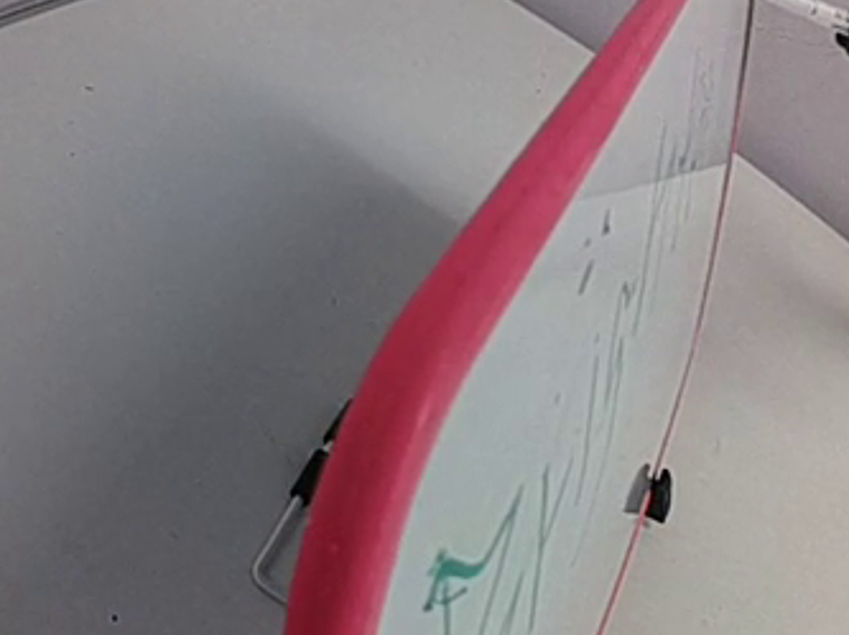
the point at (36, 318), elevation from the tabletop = 0.0 centimeters
